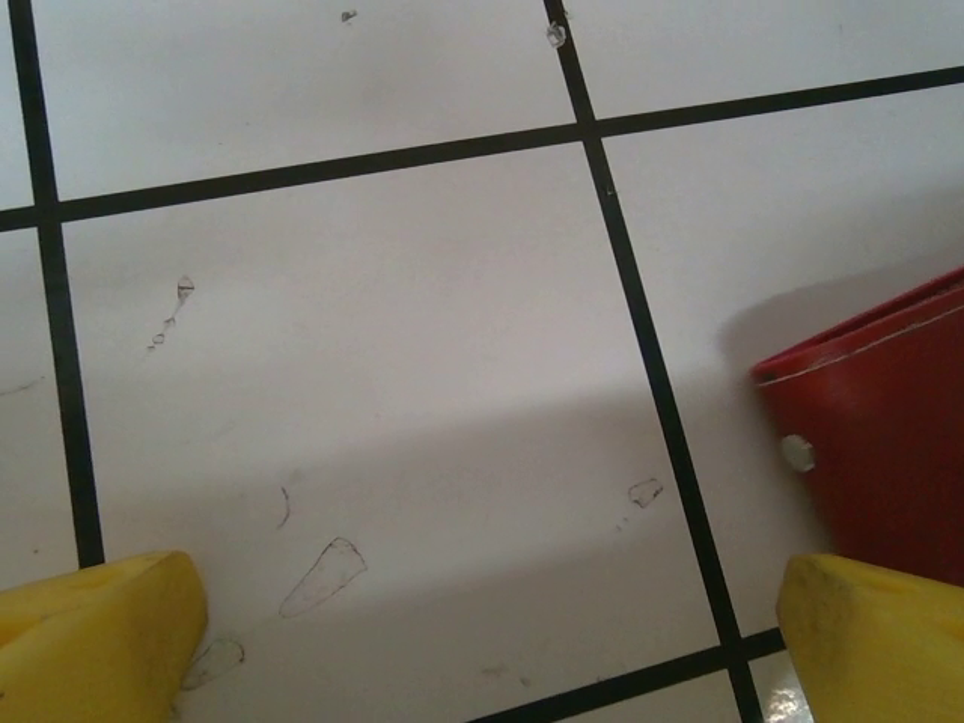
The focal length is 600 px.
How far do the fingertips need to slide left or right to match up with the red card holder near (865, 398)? 6.2 cm to the right
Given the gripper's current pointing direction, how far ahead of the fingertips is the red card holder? 1.6 cm
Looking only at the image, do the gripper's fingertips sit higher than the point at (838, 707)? yes
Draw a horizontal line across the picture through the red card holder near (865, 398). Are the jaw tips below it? yes
